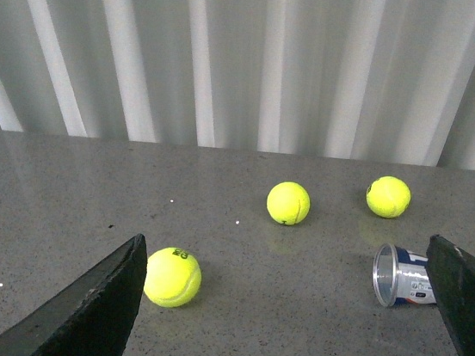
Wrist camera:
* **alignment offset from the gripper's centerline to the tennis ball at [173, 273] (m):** 0.096 to the left / 0.213 down
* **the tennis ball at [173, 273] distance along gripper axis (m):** 0.199
